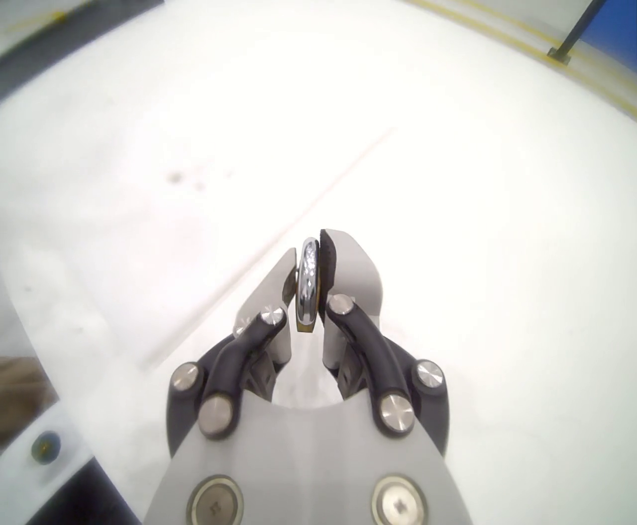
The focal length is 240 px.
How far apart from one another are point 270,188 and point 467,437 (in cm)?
23.6

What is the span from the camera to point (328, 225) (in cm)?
20.1

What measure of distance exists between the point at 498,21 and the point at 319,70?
76.27 inches

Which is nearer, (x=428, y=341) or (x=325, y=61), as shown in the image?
(x=428, y=341)

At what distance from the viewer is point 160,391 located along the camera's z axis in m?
0.156

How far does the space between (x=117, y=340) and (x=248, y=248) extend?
11.7cm

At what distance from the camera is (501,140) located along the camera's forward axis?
0.769 feet

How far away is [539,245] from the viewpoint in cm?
19.3

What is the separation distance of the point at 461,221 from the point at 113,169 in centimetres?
33.3

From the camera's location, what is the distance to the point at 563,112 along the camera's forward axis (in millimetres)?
250

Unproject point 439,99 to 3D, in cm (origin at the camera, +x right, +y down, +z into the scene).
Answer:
(13.3, -16.8, 25.7)

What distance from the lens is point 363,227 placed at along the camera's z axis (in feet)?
0.660

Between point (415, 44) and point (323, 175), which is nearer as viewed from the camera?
point (323, 175)

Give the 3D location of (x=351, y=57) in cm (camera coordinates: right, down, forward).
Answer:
(4.0, -24.0, 28.7)

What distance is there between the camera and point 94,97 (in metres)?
0.272

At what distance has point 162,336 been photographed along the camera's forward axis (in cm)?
16.9

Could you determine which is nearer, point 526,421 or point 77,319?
point 526,421

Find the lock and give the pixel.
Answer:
(308, 285)
